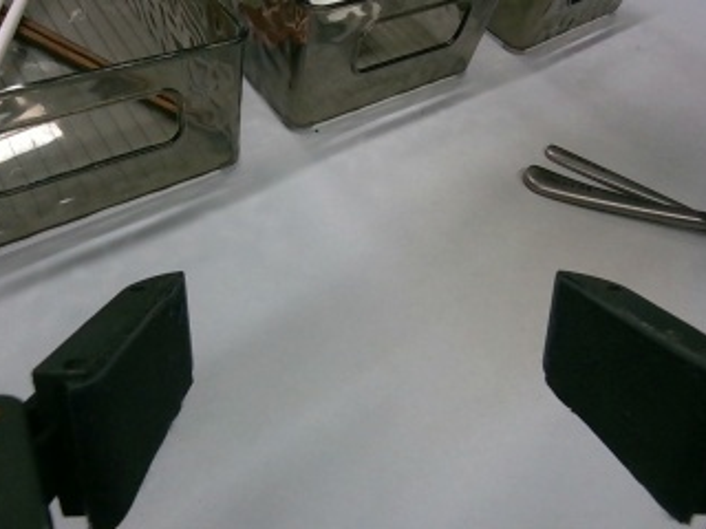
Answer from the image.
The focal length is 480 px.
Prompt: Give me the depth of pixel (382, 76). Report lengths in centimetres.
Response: About 28.6 cm

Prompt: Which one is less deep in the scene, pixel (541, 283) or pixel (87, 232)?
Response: Pixel (87, 232)

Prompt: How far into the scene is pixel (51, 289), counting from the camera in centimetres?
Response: About 20.1 cm

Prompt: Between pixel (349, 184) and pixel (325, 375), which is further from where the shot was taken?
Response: Pixel (349, 184)

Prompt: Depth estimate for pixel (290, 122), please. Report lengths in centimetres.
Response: About 27.5 cm

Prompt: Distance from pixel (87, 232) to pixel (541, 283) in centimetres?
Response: About 23.0 cm

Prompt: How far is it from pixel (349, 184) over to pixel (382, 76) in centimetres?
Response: About 7.3 cm

